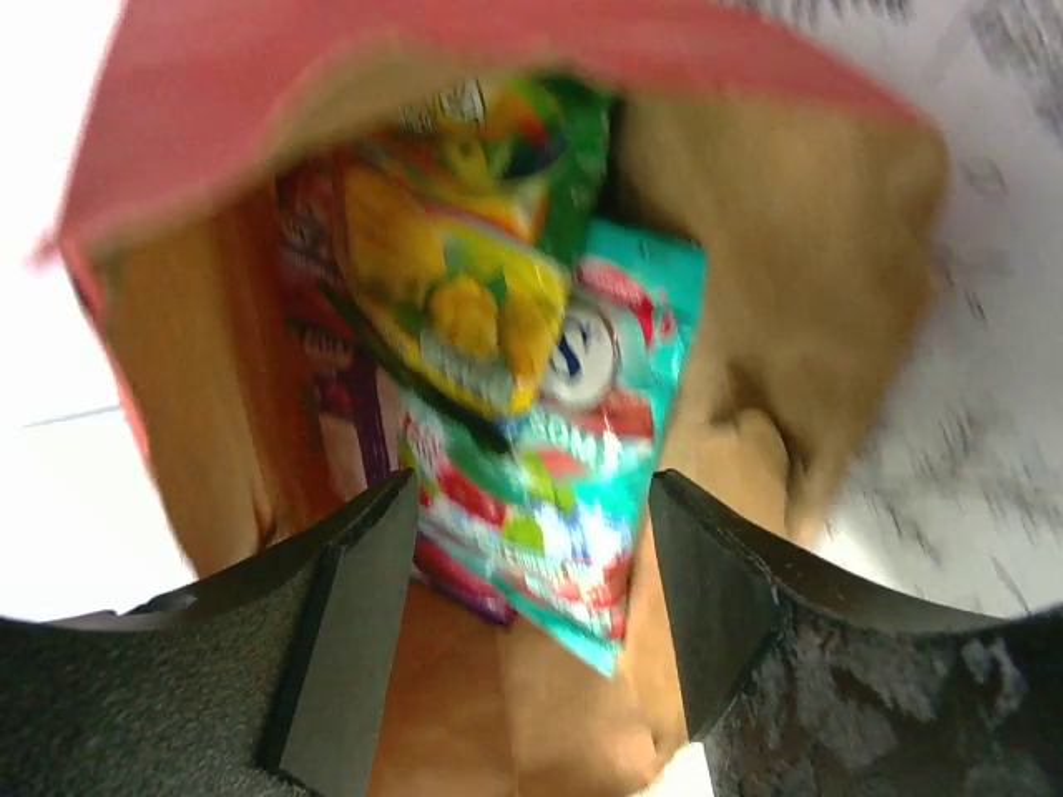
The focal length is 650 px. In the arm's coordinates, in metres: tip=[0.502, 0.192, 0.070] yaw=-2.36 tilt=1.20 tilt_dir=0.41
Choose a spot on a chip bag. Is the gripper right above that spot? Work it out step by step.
Chip bag: at (540, 518)
Going straight down, the gripper lands at: (732, 435)
Gap right in the picture ≈ -0.065 m
Gap up in the picture ≈ -0.070 m
Picture right, in the arm's axes = (cos(yaw), sin(yaw)) = (cos(-2.36), sin(-2.36)) = (-0.710, -0.704)
Picture up, in the arm's axes = (-sin(yaw), cos(yaw)) = (0.704, -0.710)
Move = gap right × picture right + gap up × picture up = -0.065 × (-0.710, -0.704) + (-0.070) × (0.704, -0.710) = (-0.003, 0.095) m
Goal = tip + move = (0.502, 0.192) + (-0.003, 0.095) = (0.499, 0.287) m
Distance to move = √((-0.003)² + 0.095²) = 0.095 m
Lined up (within 0.02 m)? 0.095 ≥ 0.02, so no
